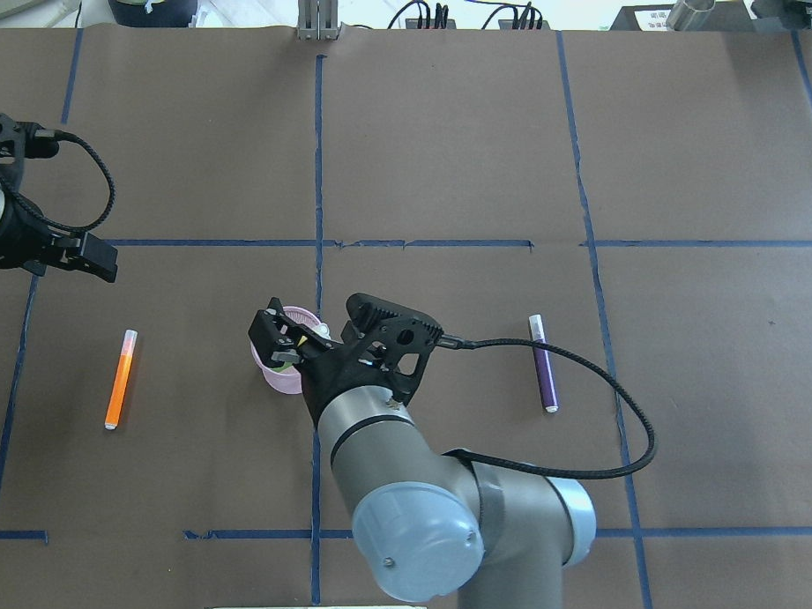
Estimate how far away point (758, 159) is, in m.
0.951
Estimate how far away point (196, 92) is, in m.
0.987
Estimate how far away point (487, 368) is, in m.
0.831
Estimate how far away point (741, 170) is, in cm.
94.6
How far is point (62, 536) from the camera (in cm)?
75.3
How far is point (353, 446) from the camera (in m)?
0.448
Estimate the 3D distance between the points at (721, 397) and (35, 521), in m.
0.900
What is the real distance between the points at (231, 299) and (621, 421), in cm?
54.9
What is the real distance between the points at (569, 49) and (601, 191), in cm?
27.2
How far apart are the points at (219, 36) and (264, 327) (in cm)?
67.7
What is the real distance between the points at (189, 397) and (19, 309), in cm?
27.4
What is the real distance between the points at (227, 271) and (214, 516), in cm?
33.5
